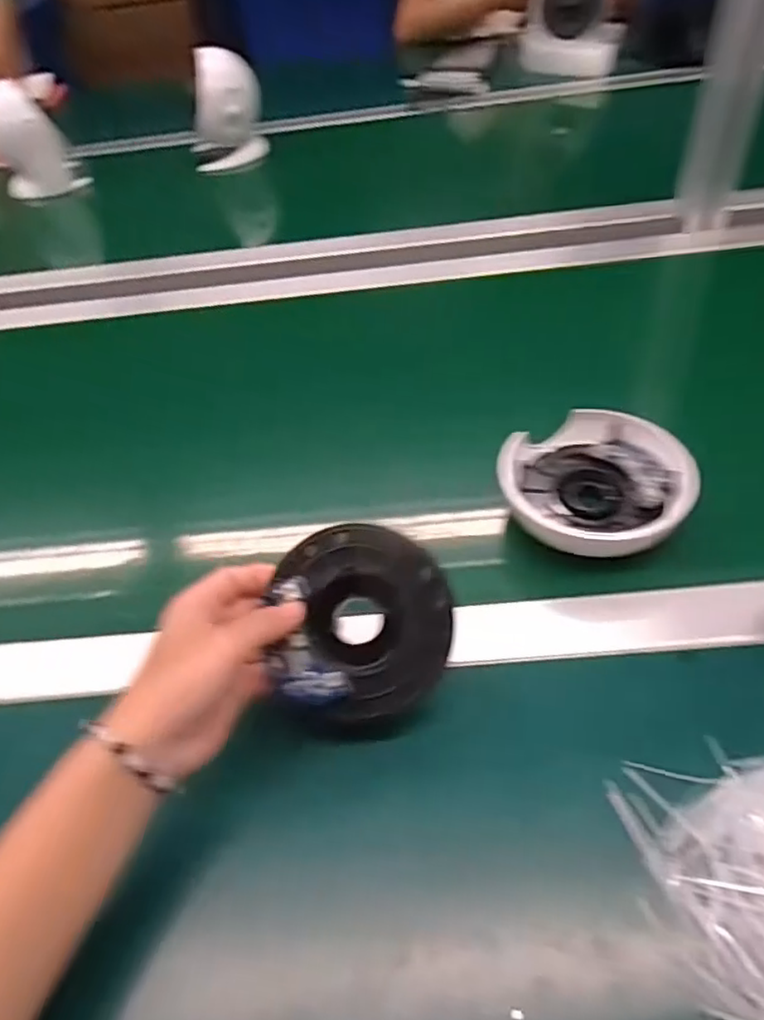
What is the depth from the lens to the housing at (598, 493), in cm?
44.7
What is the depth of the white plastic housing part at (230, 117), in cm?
93.2
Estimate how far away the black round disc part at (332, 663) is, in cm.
35.6
